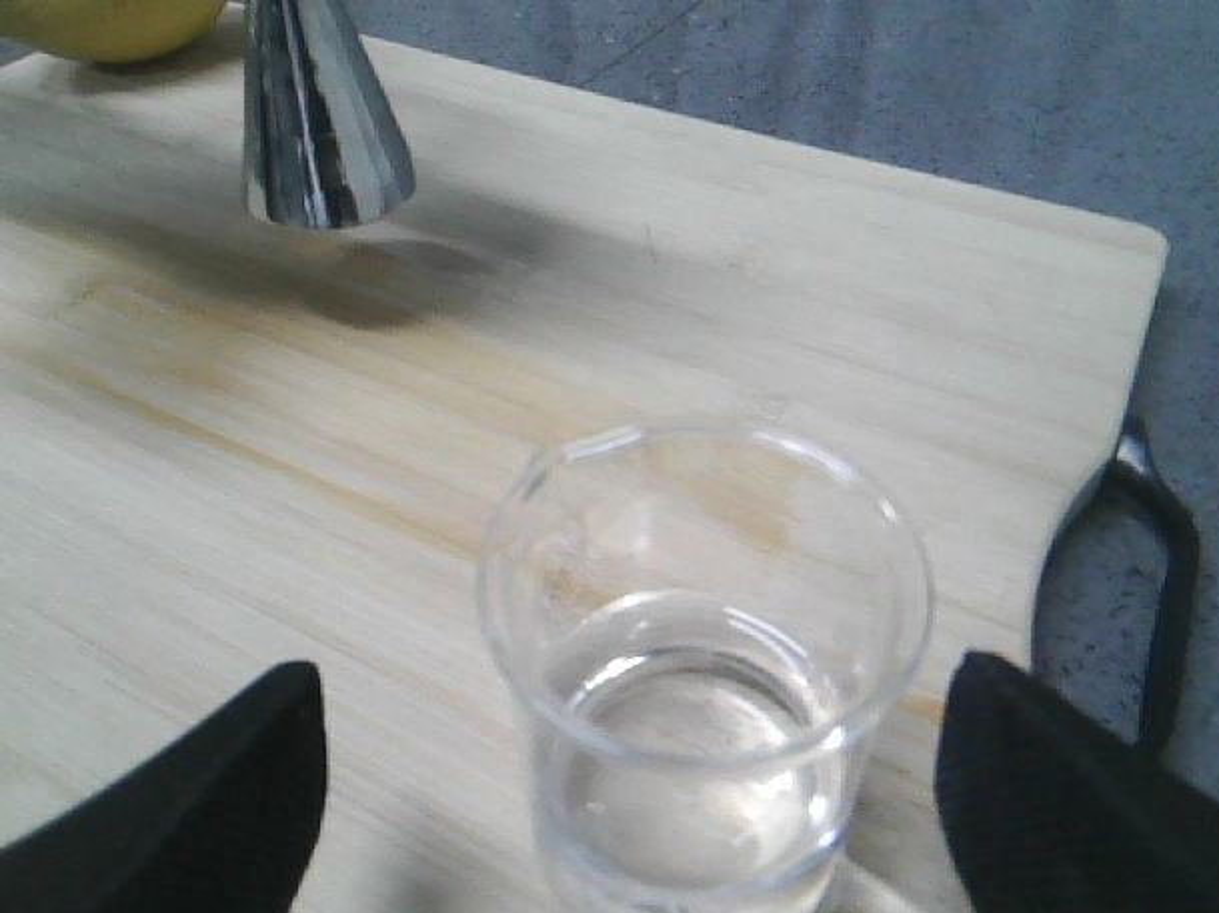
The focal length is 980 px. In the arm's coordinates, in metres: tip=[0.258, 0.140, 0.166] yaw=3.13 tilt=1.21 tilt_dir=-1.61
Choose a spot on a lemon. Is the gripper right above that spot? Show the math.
Lemon: at (109, 31)
Going straight down, the gripper lands at: (646, 858)
Error right in the image ≈ -0.165 m
Error up in the image ≈ 0.265 m
Image right, in the arm's axes = (cos(yaw), sin(yaw)) = (cos(3.13), sin(3.13)) = (-1.000, 0.012)
Image up, in the arm's axes = (-sin(yaw), cos(yaw)) = (-0.012, -1.000)
Move = error right · image right + error up · image up = -0.165 · (-1.000, 0.012) + 0.265 · (-0.012, -1.000) = (0.162, -0.267) m
Goal = tip + move = (0.258, 0.140) + (0.162, -0.267) = (0.420, -0.127) m
Length of the move = √(0.162² + (-0.267)²) = 0.312 m
Lined up (within 0.02 m)? 0.312 ≥ 0.02, so no
